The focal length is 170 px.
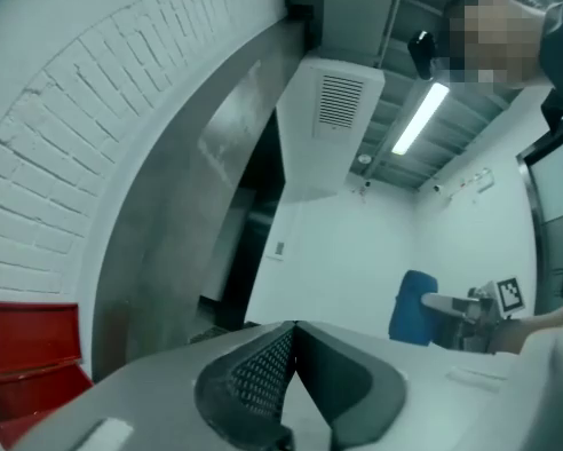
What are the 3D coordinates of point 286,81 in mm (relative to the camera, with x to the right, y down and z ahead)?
(18, -1067, 1092)

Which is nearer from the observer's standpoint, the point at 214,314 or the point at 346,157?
the point at 346,157

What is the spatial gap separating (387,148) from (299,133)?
1424 millimetres

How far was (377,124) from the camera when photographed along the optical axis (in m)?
2.045

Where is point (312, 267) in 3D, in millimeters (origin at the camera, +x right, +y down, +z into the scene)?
(505, 676, 2703)

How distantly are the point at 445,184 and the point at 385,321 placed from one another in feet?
8.077

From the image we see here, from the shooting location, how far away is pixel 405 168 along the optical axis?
2.586m

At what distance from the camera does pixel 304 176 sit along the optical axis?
2.805 metres

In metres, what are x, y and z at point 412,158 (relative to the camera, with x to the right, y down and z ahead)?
(2.132, -1.157, 2.328)

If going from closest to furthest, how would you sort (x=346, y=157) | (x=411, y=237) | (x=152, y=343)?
(x=152, y=343), (x=346, y=157), (x=411, y=237)

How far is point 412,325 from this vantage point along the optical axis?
0.217 m

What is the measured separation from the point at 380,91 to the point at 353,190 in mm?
2032

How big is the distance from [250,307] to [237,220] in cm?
174.0

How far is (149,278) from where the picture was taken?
44.4 centimetres

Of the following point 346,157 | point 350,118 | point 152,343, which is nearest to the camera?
point 152,343

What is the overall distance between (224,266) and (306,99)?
9.794 feet

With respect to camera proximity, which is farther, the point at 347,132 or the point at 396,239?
the point at 396,239

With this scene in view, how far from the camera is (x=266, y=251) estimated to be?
2.839 meters

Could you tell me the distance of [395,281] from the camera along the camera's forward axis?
250.8cm

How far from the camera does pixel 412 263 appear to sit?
2.517 metres

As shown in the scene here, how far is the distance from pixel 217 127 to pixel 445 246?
2.870 metres

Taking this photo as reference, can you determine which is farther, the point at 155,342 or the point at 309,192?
the point at 309,192

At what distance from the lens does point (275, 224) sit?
2.965 m
